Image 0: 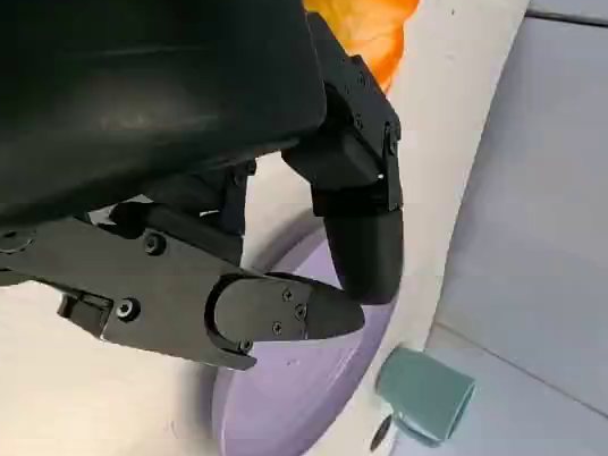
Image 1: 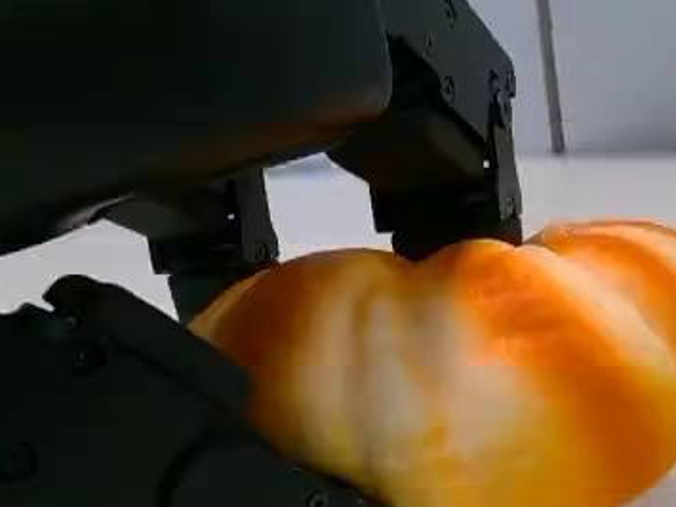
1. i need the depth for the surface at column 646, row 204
About 0.314 m
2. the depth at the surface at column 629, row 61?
About 0.362 m
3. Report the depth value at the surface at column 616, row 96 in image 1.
About 0.371 m
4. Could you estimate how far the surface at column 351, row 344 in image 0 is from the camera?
About 0.370 m
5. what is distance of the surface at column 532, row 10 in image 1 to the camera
About 0.372 m
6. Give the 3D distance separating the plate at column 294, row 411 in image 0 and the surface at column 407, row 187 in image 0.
About 0.203 m
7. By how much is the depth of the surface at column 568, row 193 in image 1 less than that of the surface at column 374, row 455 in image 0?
0.290 m
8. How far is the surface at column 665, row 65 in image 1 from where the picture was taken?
About 0.355 m
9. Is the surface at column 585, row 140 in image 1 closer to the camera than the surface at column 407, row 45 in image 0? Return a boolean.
False
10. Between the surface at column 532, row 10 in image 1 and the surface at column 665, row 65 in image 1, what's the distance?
About 0.070 m
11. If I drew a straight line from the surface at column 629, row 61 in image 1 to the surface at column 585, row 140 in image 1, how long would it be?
About 0.045 m
